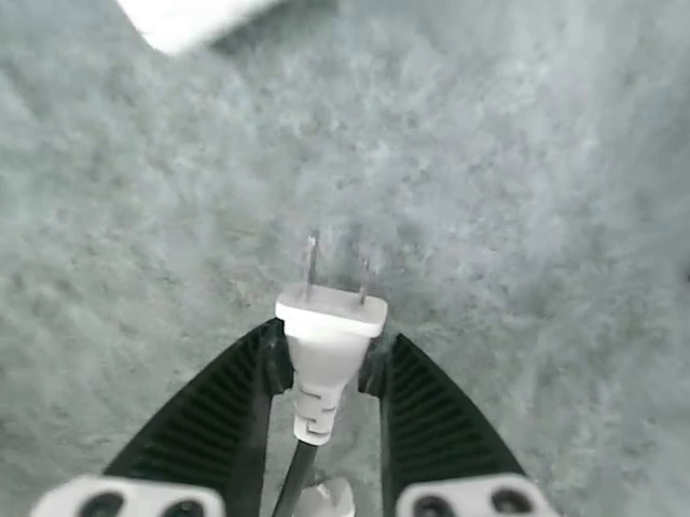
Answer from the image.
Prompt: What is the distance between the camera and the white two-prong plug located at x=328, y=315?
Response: 10.9 centimetres

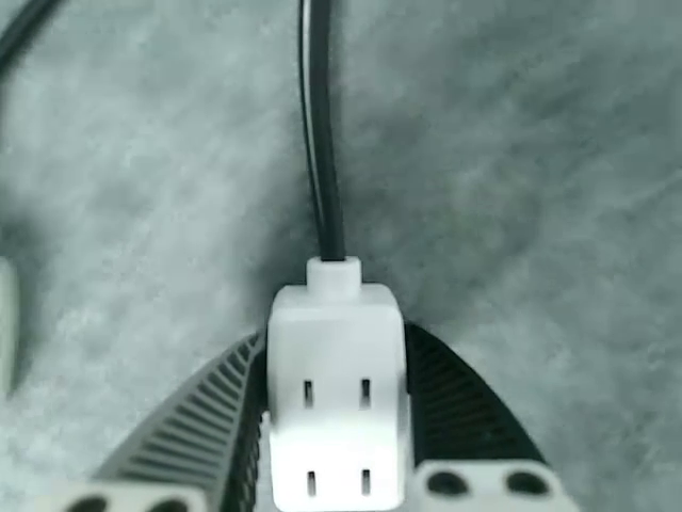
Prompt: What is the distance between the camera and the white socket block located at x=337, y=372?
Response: 9.9 centimetres

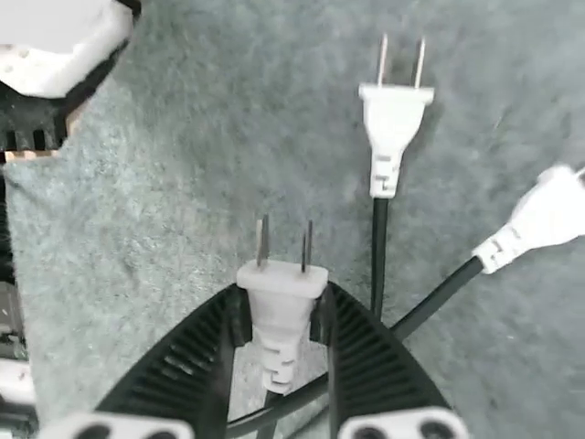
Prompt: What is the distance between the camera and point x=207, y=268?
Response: 19.1 centimetres

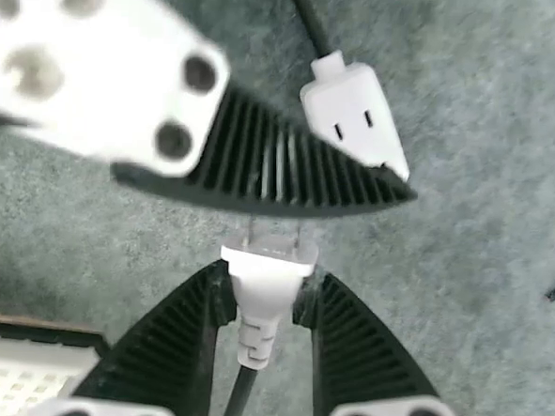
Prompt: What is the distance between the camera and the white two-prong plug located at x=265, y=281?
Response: 11.1 centimetres

